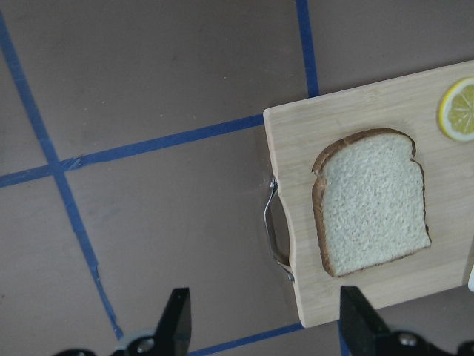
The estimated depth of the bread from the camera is 12.4 in.
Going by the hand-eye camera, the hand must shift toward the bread up.
